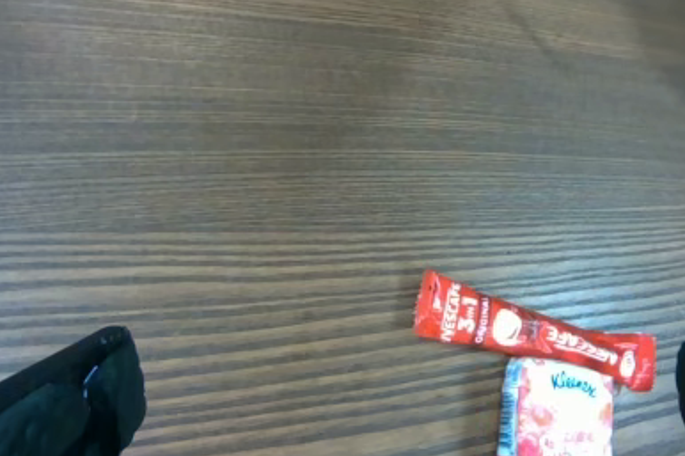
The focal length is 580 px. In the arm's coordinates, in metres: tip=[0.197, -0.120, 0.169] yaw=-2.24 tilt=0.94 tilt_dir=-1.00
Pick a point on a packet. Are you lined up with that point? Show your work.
Packet: at (554, 433)
Spot straight below the gripper: (243, 385)
Error right in the picture ~ 0.144 m
Error up in the picture ~ -0.019 m
Picture right, in the arm's axes = (cos(yaw), sin(yaw)) = (cos(-2.24), sin(-2.24)) = (-0.620, -0.784)
Picture up, in the arm's axes = (-sin(yaw), cos(yaw)) = (0.784, -0.620)
Move = error right * picture right + error up * picture up = 0.144 * (-0.620, -0.784) + (-0.019) * (0.784, -0.620) = (-0.104, -0.101) m
New position = tip + move = (0.197, -0.120) + (-0.104, -0.101) = (0.093, -0.221) m
Length of the move = sqrt((-0.104)**2 + (-0.101)**2) = 0.145 m
Lined up (within 0.02 m)? 0.145 >= 0.02, so no
